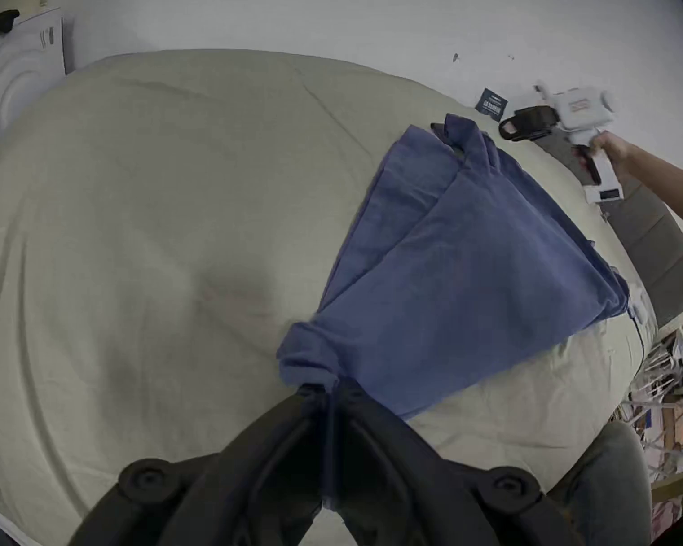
Input: Could you estimate how far the spot at pixel [383, 369] is from the camera? Spell it out.
Output: one hundred forty-seven millimetres
Input: Can you tell if the spot at pixel [169, 411] is closer to the camera than the spot at pixel [371, 342]? Yes or no?
Output: yes
Input: If you measured from the camera, would the spot at pixel [155, 314] or the spot at pixel [347, 226] be closer?
Output: the spot at pixel [155, 314]
Input: Which of the spot at pixel [151, 392] and the spot at pixel [350, 94] is the camera farther from?
Output: the spot at pixel [350, 94]
